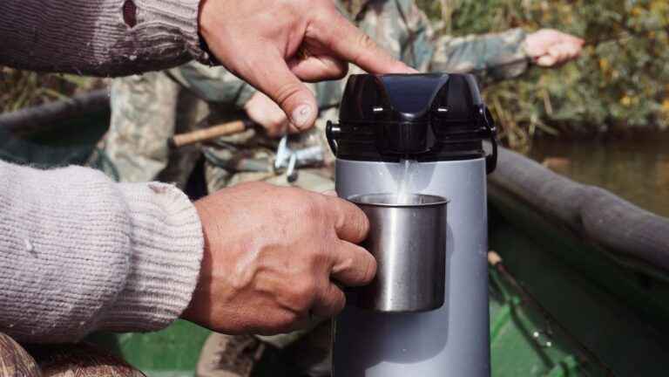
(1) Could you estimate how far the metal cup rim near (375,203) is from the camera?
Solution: The metal cup rim near (375,203) sits about 105.4 cm away.
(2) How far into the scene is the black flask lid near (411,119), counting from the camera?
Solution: It's 110.5 cm away.
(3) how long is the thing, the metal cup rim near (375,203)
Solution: Maybe 7.8 cm.
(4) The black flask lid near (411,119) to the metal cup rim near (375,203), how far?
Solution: About 8.8 cm, straight-line.
